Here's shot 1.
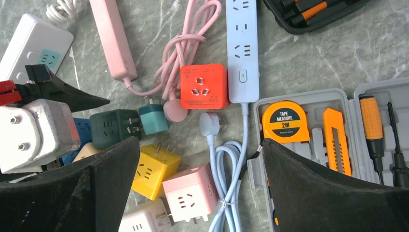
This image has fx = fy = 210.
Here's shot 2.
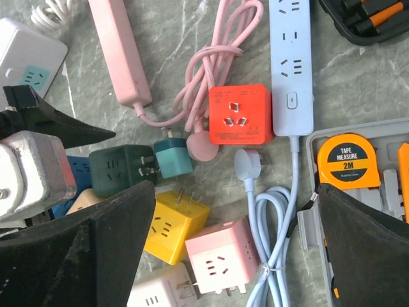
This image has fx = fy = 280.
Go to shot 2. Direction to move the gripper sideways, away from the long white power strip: right.
